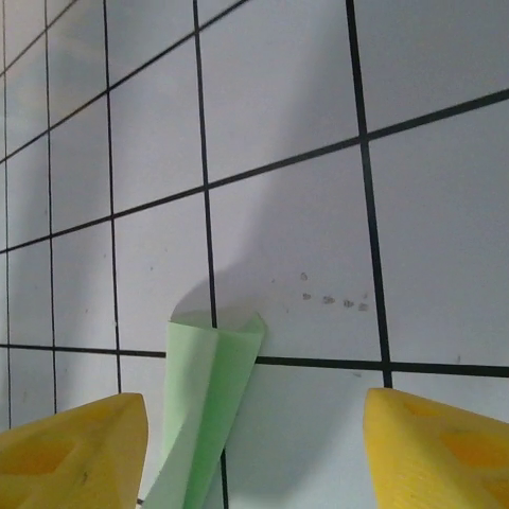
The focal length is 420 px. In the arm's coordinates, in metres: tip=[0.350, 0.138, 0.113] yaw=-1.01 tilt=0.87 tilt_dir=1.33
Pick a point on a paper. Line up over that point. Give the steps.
Paper: at (209, 361)
Where the gripper would land: (411, 363)
Gap right in the image ≈ -0.112 m
Gap up in the image ≈ -0.005 m
Image right, in the arm's axes = (cos(yaw), sin(yaw)) = (cos(-1.01), sin(-1.01)) = (0.532, -0.847)
Image up, in the arm's axes = (-sin(yaw), cos(yaw)) = (0.847, 0.532)
Move = gap right × image right + gap up × image up = -0.112 × (0.532, -0.847) + (-0.005) × (0.847, 0.532) = (-0.064, 0.092) m
New position = tip + move = (0.350, 0.138) + (-0.064, 0.092) = (0.286, 0.230) m
Length of the move = √((-0.064)² + 0.092²) = 0.112 m
Lined up before moving (within 0.02 m)? 0.112 ≥ 0.02, so no
